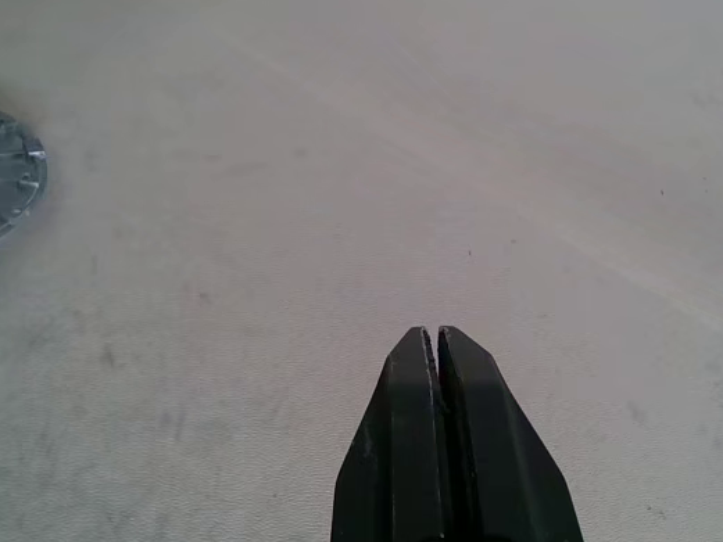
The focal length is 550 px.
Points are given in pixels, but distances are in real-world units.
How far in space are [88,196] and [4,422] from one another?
0.291ft

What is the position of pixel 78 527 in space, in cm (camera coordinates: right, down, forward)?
(-8.5, 7.7, 16.3)

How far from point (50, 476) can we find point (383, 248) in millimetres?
143

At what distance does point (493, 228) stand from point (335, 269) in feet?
0.26

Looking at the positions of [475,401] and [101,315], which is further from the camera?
[101,315]

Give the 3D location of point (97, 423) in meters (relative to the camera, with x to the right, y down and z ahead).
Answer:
(-0.086, 0.050, 0.178)

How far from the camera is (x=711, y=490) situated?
0.21 metres

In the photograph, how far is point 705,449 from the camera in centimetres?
22.1

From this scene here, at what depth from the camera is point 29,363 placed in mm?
180

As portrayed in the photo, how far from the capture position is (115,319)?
0.642ft

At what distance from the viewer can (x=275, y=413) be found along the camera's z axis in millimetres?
192

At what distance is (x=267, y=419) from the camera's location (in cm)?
19.1

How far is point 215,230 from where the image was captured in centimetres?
22.2

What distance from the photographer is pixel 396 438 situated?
2.80 inches

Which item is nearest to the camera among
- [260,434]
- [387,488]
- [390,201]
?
[387,488]

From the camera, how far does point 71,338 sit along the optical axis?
0.19m

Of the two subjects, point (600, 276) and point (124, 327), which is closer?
point (124, 327)

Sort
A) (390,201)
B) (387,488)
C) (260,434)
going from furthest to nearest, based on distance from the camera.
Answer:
(390,201) > (260,434) > (387,488)

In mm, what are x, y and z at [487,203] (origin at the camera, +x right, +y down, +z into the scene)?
(60, -32, 257)

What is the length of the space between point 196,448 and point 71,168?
123 mm

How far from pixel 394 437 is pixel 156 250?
0.17 m

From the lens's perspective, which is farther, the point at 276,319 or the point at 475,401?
the point at 276,319

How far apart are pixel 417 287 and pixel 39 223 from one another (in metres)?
0.15
